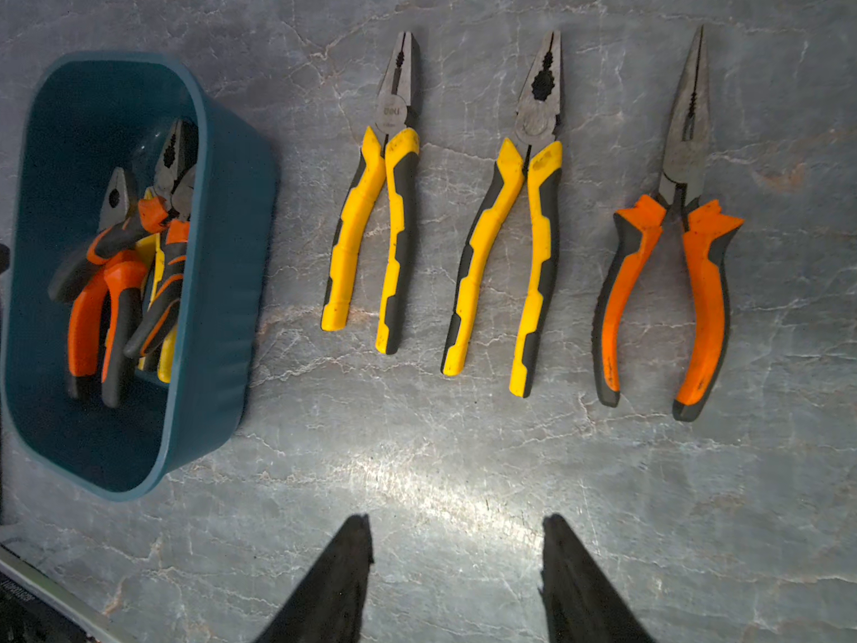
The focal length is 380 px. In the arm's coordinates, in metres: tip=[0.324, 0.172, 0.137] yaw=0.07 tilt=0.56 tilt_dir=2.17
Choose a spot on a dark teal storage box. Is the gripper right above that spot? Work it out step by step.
Dark teal storage box: at (107, 105)
Spot straight below the gripper: (519, 423)
Error right in the image ~ -0.282 m
Error up in the image ~ 0.193 m
Image right, in the arm's axes = (cos(yaw), sin(yaw)) = (cos(0.07), sin(0.07)) = (0.998, 0.070)
Image up, in the arm's axes = (-sin(yaw), cos(yaw)) = (-0.070, 0.998)
Move = error right * image right + error up * image up = -0.282 * (0.998, 0.070) + 0.193 * (-0.070, 0.998) = (-0.295, 0.173) m
New position = tip + move = (0.324, 0.172) + (-0.295, 0.173) = (0.029, 0.345) m
Distance to move = sqrt((-0.295)**2 + 0.173**2) = 0.342 m
Lined up (within 0.02 m)? 0.342 >= 0.02, so no
